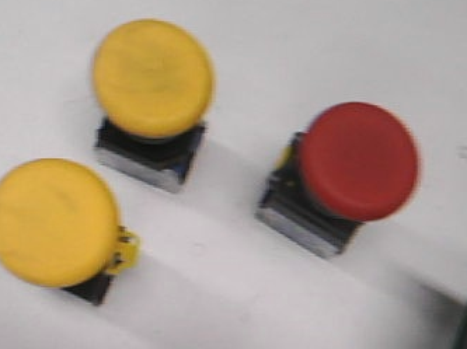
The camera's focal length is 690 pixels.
Input: Could the gripper sweep through the whole left half of the photo and hit the yellow button @ [153, 76]?
(A) yes
(B) no
Output: A
Input: If the yellow button @ [153, 76] and the domed red button @ [358, 160] traded places, would the yellow button @ [153, 76] end up to the right or left of the domed red button @ [358, 160]?
(A) right
(B) left
Output: A
Input: Of the right or left border of the picture, which does the domed red button @ [358, 160] sit away from?
(A) left
(B) right
Output: A
